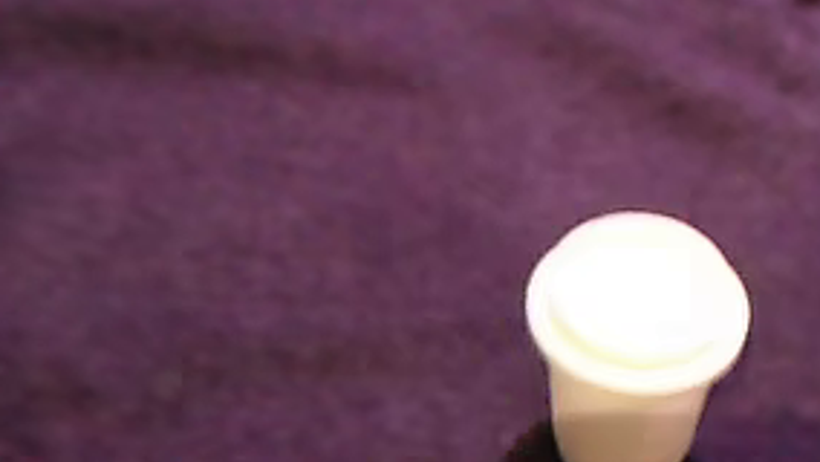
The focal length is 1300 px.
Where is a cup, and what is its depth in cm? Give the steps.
Pixel: (639, 310)
Edge pixels: (548, 371), (750, 322)
Apparent size = √((750 − 548)² + (371 − 322)²) = 208 px
True size ≈ 3.4 cm
Depth = focal length × true size ÷ apparent size = 1300 × 3.4 ÷ 208 = 21.2 cm
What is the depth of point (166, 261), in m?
0.265
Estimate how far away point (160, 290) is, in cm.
25.9
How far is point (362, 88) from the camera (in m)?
0.308
